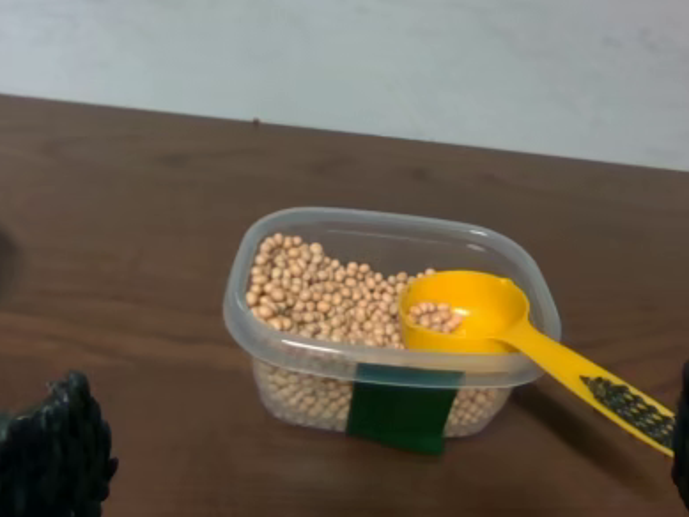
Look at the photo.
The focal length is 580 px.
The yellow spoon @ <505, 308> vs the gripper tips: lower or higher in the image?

higher

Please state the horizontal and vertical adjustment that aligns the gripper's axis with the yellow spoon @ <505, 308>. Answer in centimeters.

right 6.6 centimeters, down 9.2 centimeters

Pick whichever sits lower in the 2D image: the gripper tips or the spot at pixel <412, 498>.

the spot at pixel <412, 498>

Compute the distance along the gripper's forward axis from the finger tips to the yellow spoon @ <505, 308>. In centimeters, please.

roughly 18.2 centimeters

